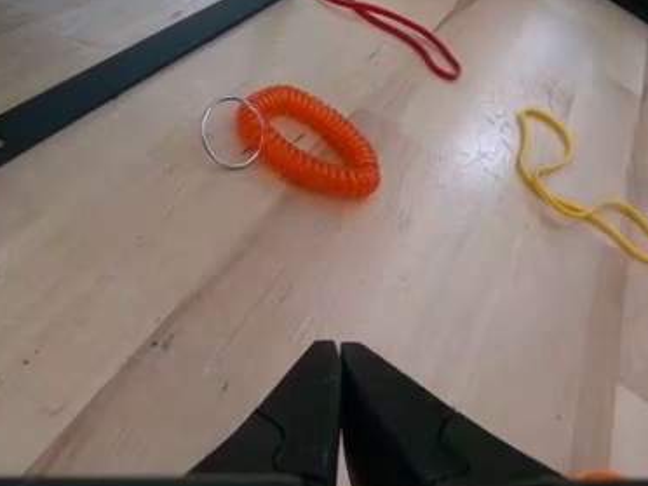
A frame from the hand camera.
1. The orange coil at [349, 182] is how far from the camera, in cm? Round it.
21 cm
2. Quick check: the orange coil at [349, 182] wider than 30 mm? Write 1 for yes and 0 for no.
1
